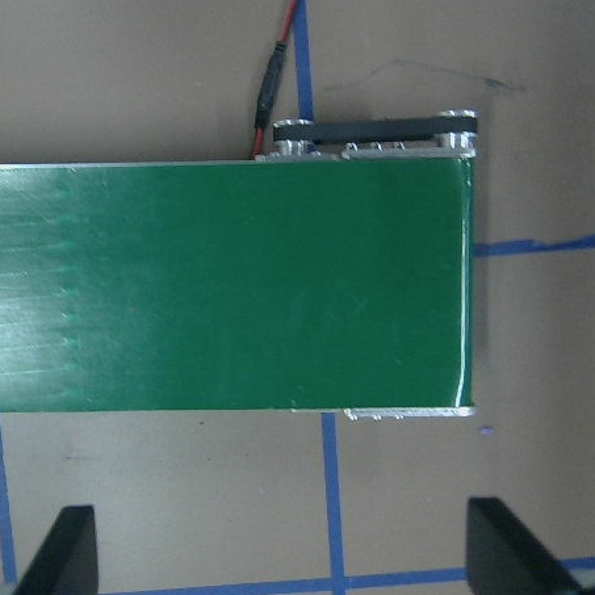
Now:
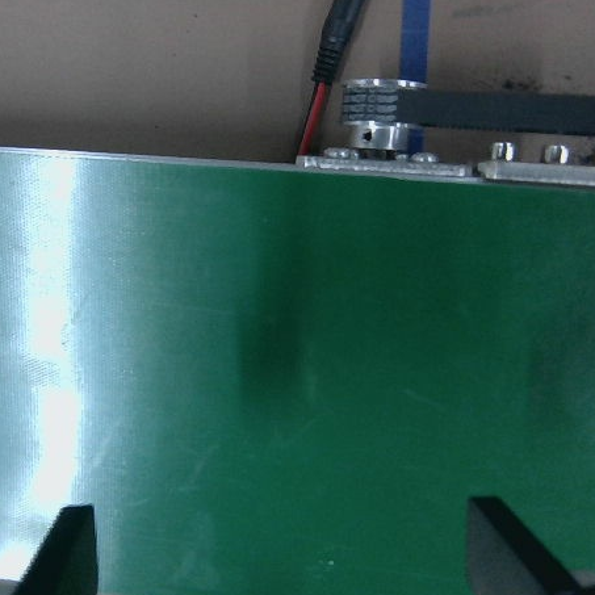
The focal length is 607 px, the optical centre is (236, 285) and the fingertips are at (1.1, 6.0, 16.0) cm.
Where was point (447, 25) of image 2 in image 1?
[321, 94]
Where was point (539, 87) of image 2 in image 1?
[371, 119]
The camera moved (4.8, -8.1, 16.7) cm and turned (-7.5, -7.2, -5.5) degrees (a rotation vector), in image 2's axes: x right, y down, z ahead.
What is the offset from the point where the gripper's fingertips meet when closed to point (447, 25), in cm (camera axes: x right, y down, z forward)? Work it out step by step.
Same point in image 1: (321, 94)
Lens distortion: small
Without the rotation = (321, 94) rotated by (7.5, 7.2, 5.5) degrees = (431, 9)
Disparity in x = 431 − 447 = -16 px
Pixels from centre = 431 − 236 = 195 px
Depth = (focal length × move right − pixels from centre × move ahead) / disparity = (607 × 4.8 − 195 × 16.7) / (-16) = (2913.6 − 3256.5) / (-16) = -342.9 / (-16) = 21.4 cm
Right of the camera = (x − centre x) × depth / focal length = (447 − 236) × 21.4 / 607 = 7.4 cm
Down from the camera = (y − centre y) × depth / focal length = (25 − 285) × 21.4 / 607 = -9.2 cm
From the fingertips = (right, down, depth) − fingertips = (7.4, -9.2, 21.4) − (1.1, 6.0, 16.0) = (6.3, -15.2, 5.4) cm
Would the fingertips close on that exact spot? no
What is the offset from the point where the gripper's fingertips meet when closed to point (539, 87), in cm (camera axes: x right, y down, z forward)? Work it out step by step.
Same point in image 1: (371, 119)
Lens distortion: small
Without the rotation = (371, 119) rotated by (7.5, 7.2, 5.5) degrees = (483, 40)
Disparity in x = 483 − 539 = -56 px
Pixels from centre = 483 − 236 = 247 px
Depth = (focal length × move right − pixels from centre × move ahead) / disparity = (607 × 4.8 − 247 × 16.7) / (-56) = (2913.6 − 4124.9) / (-56) = -1211.3 / (-56) = 21.6 cm
Right of the camera = (x − centre x) × depth / focal length = (539 − 236) × 21.6 / 607 = 10.8 cm
Down from the camera = (y − centre y) × depth / focal length = (87 − 285) × 21.6 / 607 = -7.0 cm
From the fingertips = (right, down, depth) − fingertips = (10.8, -7.0, 21.6) − (1.1, 6.0, 16.0) = (9.7, -13.0, 5.6) cm
Would the fingertips close on that exact spot? no
